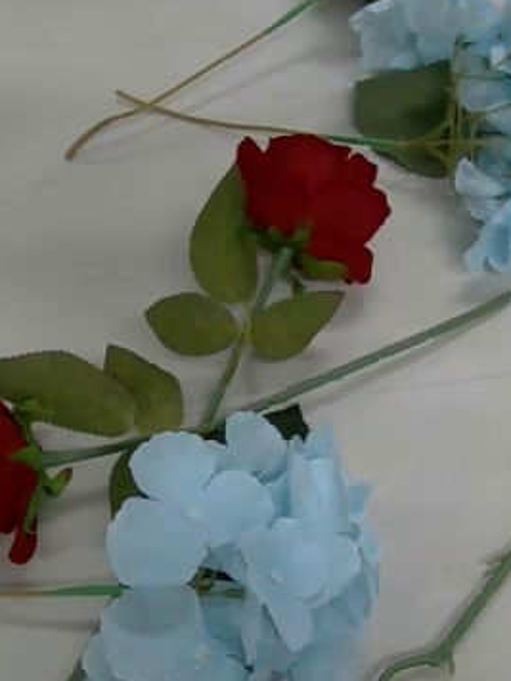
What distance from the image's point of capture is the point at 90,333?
44.0cm

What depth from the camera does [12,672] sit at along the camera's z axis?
343mm

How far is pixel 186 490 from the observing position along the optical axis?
284 mm

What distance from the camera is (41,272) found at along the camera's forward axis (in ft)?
1.52

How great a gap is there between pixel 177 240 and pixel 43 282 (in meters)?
0.08

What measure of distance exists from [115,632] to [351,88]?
40.3 cm

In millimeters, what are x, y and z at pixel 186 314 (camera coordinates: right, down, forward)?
(-34, -12, 384)

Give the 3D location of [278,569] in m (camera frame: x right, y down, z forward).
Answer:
(0.008, 0.085, 0.273)

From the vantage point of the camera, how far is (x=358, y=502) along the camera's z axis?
0.33 meters

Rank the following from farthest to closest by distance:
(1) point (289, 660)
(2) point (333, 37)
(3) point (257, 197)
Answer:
(2) point (333, 37)
(3) point (257, 197)
(1) point (289, 660)

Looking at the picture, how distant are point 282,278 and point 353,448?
0.11 m

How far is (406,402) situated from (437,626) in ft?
0.40

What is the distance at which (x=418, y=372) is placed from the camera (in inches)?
16.33

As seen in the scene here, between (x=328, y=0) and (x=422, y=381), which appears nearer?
(x=422, y=381)

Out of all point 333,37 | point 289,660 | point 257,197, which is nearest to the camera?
point 289,660

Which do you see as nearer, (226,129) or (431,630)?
(431,630)

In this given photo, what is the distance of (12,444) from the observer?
340mm

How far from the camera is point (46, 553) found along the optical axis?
37.3 centimetres

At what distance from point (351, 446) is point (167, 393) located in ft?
0.33

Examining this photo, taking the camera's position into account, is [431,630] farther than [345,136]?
No

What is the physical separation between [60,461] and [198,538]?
5.35 inches

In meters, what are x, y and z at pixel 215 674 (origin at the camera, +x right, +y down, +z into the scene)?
(-0.015, 0.123, 0.265)

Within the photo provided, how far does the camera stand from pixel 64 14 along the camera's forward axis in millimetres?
586
